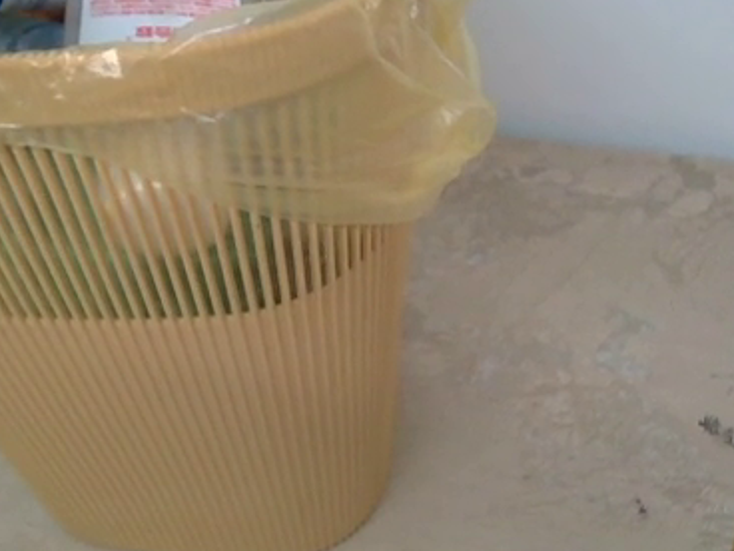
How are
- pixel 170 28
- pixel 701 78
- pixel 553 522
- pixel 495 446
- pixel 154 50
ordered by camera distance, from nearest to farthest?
pixel 154 50, pixel 170 28, pixel 553 522, pixel 495 446, pixel 701 78

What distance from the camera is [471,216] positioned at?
59.9cm

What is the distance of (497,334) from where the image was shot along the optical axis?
514 mm

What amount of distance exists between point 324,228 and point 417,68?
0.205 feet

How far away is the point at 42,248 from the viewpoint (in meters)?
0.239

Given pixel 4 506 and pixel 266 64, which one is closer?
pixel 266 64

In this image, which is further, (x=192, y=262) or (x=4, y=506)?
(x=4, y=506)

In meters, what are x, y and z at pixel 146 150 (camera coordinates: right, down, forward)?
(-0.061, -0.034, 0.213)

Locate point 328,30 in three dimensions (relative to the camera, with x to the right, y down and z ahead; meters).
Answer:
(-0.010, -0.061, 0.196)

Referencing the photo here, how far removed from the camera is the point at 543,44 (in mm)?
624

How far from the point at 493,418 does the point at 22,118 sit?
337 millimetres

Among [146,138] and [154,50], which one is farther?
[146,138]

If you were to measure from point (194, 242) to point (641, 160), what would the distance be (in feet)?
1.606

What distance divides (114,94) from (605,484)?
0.344m

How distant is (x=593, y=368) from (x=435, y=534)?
0.490 feet

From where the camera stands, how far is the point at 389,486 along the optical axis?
0.438 meters

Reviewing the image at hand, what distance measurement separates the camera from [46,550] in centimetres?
41.8

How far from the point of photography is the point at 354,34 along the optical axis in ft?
0.655

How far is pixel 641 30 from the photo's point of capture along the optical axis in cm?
59.4

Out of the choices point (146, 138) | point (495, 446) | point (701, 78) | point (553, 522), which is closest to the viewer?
point (146, 138)

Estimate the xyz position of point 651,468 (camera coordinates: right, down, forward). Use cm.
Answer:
(15.5, 10.5, 43.8)

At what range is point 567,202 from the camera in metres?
0.607

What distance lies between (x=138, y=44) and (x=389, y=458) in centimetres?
28.1
